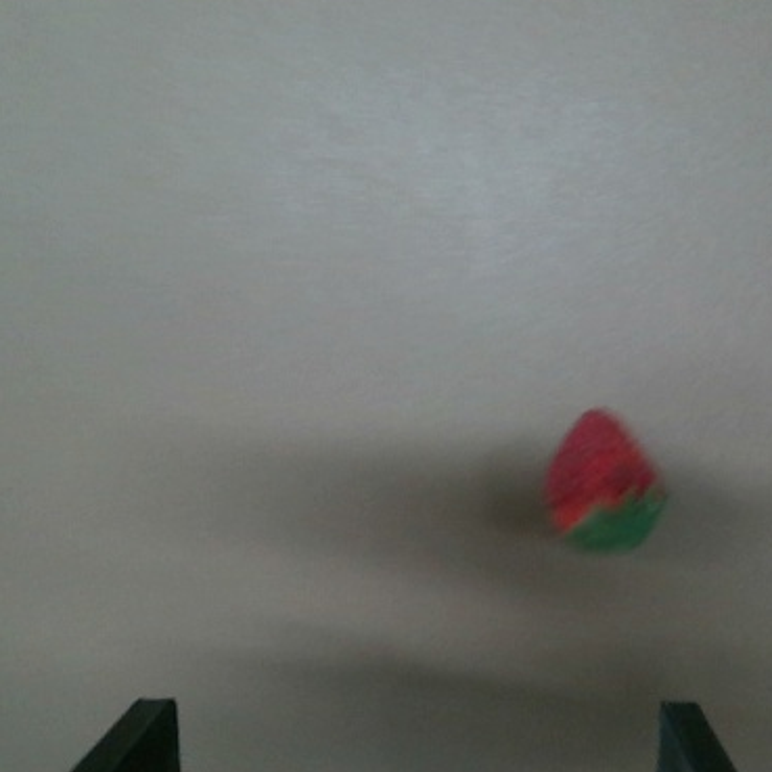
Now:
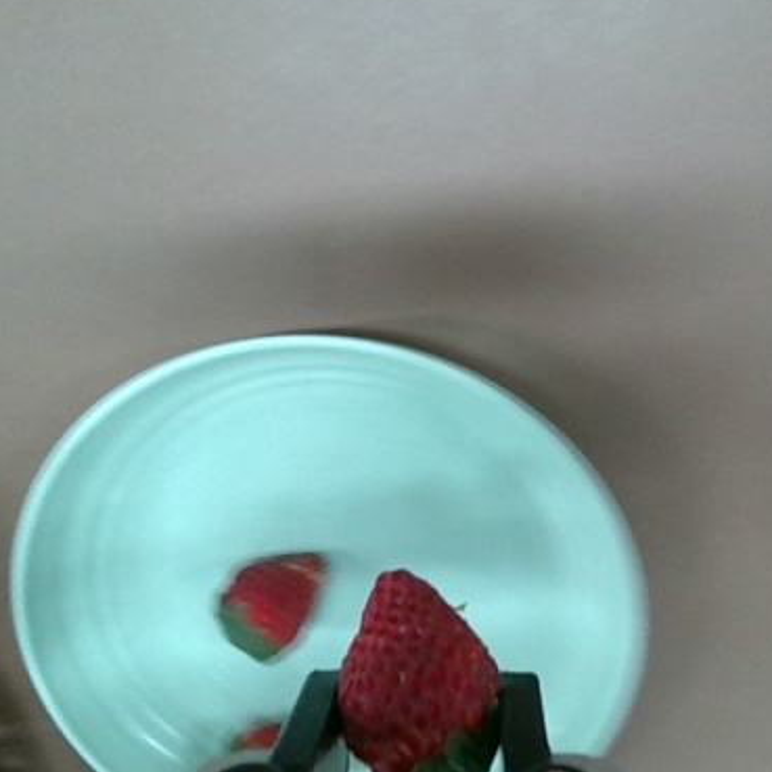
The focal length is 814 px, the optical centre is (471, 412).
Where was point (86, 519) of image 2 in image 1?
out of view
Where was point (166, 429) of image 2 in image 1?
out of view
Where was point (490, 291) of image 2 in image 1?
out of view
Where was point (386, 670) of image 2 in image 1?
moved
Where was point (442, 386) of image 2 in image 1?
out of view
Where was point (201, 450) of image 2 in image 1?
out of view
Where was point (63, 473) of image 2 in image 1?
out of view
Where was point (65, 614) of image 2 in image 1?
out of view
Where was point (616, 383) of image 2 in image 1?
out of view
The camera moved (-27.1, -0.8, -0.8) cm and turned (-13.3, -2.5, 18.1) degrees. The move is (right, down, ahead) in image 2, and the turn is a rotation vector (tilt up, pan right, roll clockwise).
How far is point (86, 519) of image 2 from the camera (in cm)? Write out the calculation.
In image 1: out of view, so can't triangulate
Depth by eye ≈ 26.0 cm
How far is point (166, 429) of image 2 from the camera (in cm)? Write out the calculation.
In image 1: out of view, so can't triangulate
Depth by eye ≈ 25.1 cm
